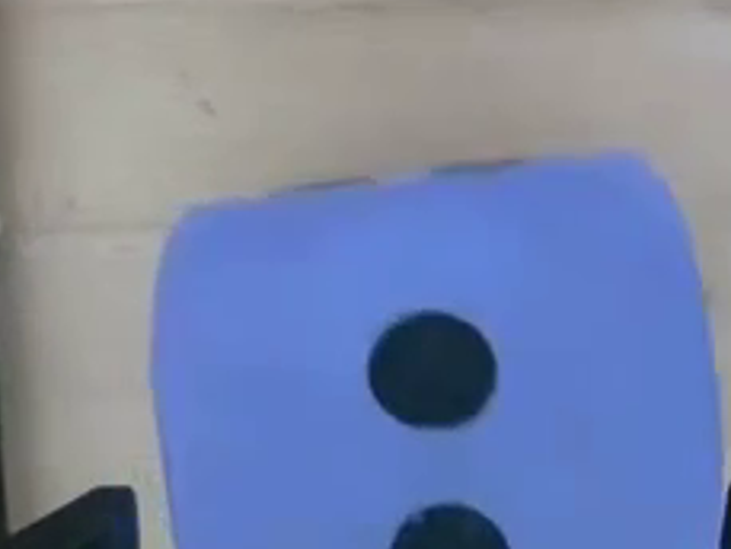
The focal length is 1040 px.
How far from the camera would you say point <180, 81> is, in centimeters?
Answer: 21.5
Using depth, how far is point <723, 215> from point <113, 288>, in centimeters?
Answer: 12.8
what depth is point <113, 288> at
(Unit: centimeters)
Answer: 22.2
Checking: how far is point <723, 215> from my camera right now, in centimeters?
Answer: 21.2
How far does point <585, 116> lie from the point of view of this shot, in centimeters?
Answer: 21.1
